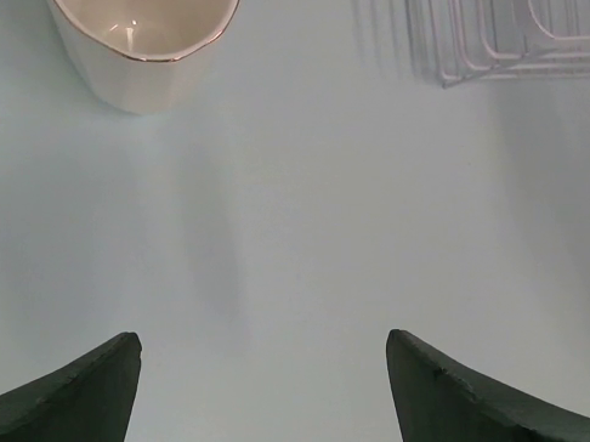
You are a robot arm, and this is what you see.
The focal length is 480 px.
Q1. Right or left: which way to slide the gripper toward the white cup at pixel (140, 56)?
A1. left

Q2. The white cup at pixel (140, 56) is how far from the camera? No need to be exact.
A2. 198 mm

